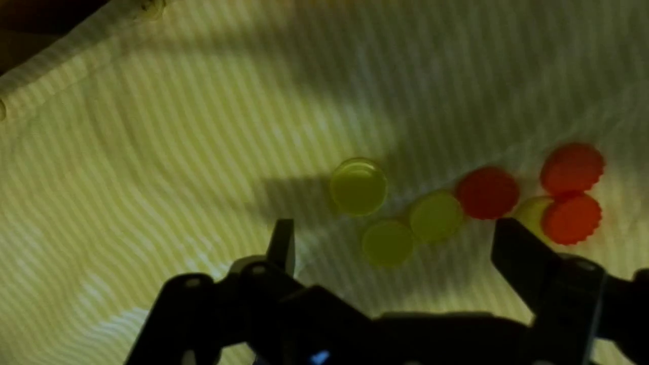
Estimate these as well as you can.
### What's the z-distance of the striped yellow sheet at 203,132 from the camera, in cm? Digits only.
20.3

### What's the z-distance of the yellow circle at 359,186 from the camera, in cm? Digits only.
20.5

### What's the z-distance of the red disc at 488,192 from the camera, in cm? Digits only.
20.6

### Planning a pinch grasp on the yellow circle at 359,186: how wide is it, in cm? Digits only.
3.1

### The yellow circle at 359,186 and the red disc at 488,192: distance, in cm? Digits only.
7.1

